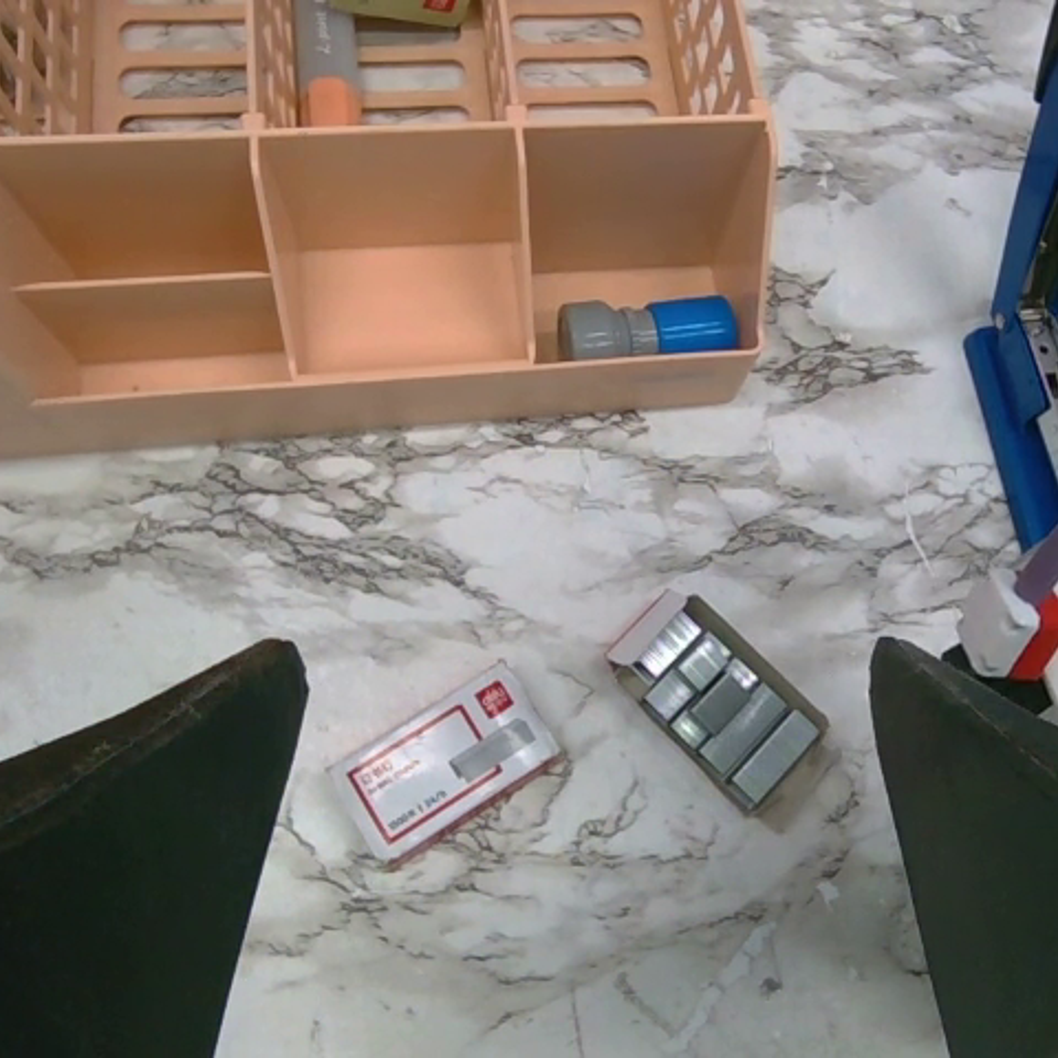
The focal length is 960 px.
will need to grip the red-and-white box seen at (461, 754), how wide is it
In millimeters, please. Just the number. Answer: 37
What is the maximum extent of the red-and-white box seen at (461, 754)? In millimeters, please. Just the number. Answer: 66
How far does the organizer seen at (54, 263) lie from the point of view of this shot? In millimeters, please. Just the number. Answer: 321
